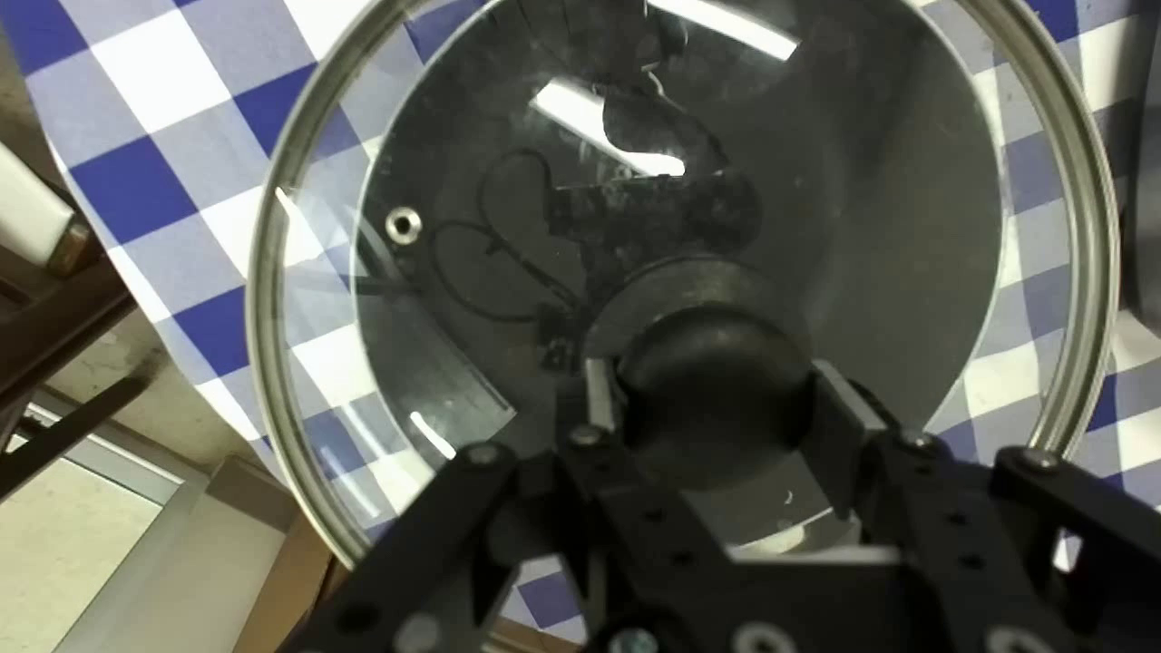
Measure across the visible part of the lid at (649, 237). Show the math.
Actual span ≈ 23.6 cm
Edge pixels: (247, 301), (1105, 166)
Span in the image = √((1105 − 247)² + (301 − 166)²) = 869 px
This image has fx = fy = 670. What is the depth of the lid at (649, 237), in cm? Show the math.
Distance = focal length × actual span / span in the image = 670 × 23.6 / 869 = 18.2 cm
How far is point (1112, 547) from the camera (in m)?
0.10
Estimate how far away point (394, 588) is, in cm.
8.8
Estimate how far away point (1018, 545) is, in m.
0.12
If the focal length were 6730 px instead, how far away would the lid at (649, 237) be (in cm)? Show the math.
Distance = focal length × actual span / span in the image = 6730 × 23.6 / 869 = 182.8 cm
